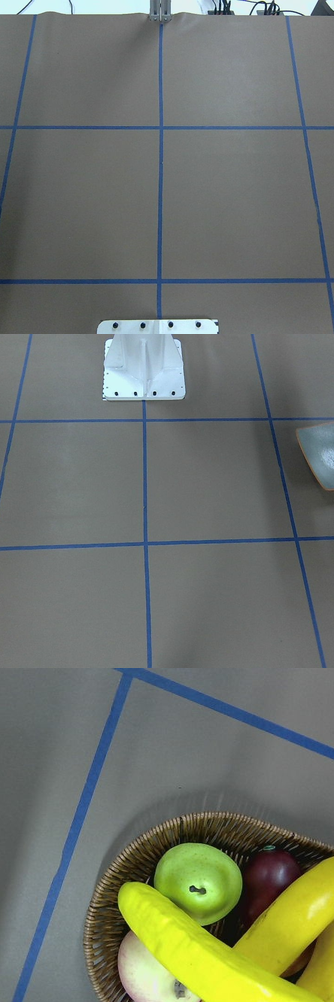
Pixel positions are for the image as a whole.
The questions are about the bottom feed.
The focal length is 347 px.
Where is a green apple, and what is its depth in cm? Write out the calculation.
Position in the image: (198, 882)
Edges: (166, 851), (234, 906)
Size in pixels = √((234 - 166)² + (906 - 851)²) = 87 px
True size ≈ 7.2 cm
Distance = focal length · true size / size in pixels = 347 · 7.2 / 87 = 28.7 cm
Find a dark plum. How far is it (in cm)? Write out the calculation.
Position in the image: (270, 875)
Edges: (243, 899), (289, 853)
Size in pixels = √((289 - 243)² + (899 - 853)²) = 65 px
True size ≈ 5.6 cm
Distance = focal length · true size / size in pixels = 347 · 5.6 / 65 = 29.9 cm
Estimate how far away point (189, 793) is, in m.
0.336
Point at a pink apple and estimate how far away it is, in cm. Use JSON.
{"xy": [150, 976], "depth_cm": 28.1}
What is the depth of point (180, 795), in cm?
33.5
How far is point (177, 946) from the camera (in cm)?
23.8
